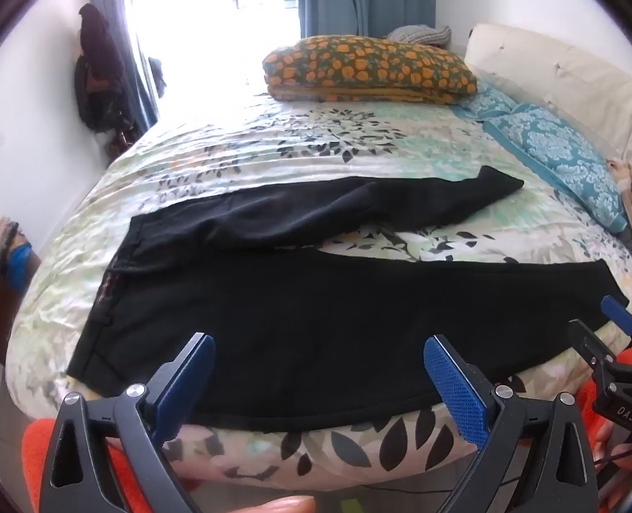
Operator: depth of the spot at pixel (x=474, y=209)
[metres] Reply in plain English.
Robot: Roughly 0.424m.
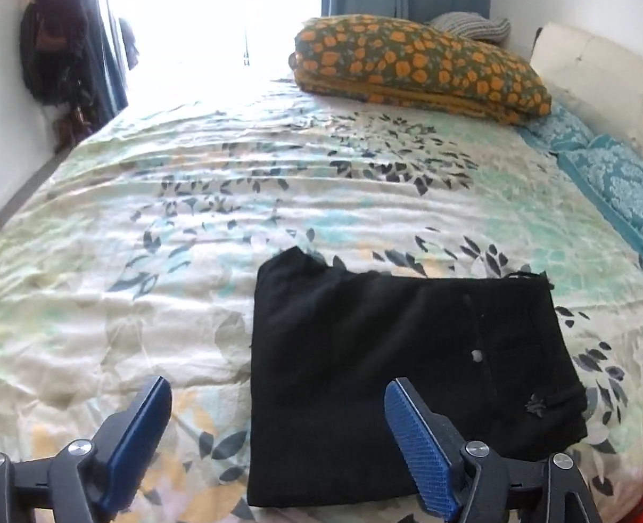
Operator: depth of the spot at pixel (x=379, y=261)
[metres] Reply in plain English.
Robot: Roughly 0.414m.
